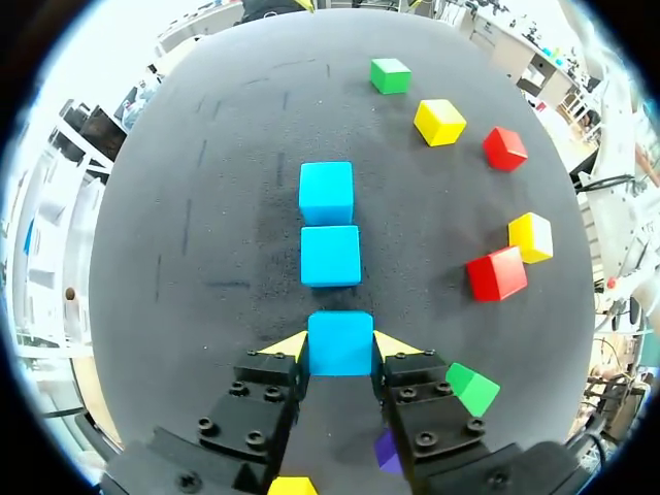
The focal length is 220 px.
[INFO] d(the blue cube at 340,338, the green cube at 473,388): 89 mm
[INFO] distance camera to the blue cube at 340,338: 96 mm
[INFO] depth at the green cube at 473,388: 92 mm
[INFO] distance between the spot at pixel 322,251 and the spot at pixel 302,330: 56 mm
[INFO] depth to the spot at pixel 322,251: 111 mm
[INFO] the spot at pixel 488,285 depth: 116 mm
